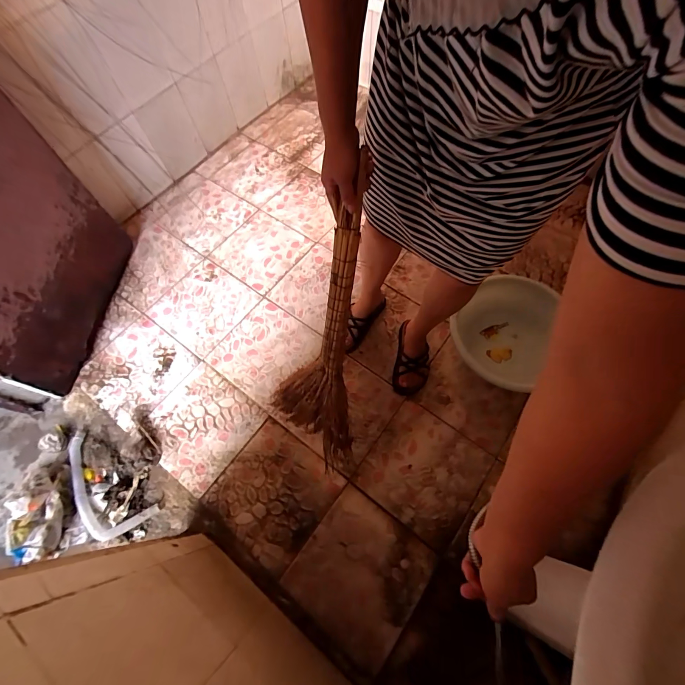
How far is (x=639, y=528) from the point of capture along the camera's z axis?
0.275 metres

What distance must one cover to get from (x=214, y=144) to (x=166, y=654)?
1.637 meters

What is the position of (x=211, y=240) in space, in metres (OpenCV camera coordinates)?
(-0.499, -0.390, 1.296)

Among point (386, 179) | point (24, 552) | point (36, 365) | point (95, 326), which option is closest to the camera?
point (386, 179)

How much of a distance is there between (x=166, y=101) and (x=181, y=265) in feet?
1.954

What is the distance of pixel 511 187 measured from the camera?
0.505 m

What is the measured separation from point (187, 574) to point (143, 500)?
34.4 centimetres

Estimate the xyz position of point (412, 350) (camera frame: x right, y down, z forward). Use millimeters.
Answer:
(210, 23, 1020)

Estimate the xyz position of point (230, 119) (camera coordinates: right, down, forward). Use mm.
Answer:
(-478, -951, 1457)

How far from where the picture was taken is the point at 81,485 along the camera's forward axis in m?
0.928

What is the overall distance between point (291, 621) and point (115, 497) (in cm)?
54.8

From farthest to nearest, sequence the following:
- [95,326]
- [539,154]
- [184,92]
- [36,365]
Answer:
[184,92] → [95,326] → [36,365] → [539,154]

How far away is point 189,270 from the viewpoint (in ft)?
4.052

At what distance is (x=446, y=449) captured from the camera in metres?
0.967

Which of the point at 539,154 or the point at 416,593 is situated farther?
the point at 416,593

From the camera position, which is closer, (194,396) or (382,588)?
(382,588)

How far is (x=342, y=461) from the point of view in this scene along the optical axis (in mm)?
868

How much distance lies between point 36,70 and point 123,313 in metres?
0.688

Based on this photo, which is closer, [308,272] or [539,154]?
[539,154]

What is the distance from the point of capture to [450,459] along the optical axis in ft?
3.129

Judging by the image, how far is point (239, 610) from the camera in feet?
2.292

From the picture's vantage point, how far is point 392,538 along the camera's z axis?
34.73 inches

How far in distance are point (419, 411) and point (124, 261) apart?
1.150 metres
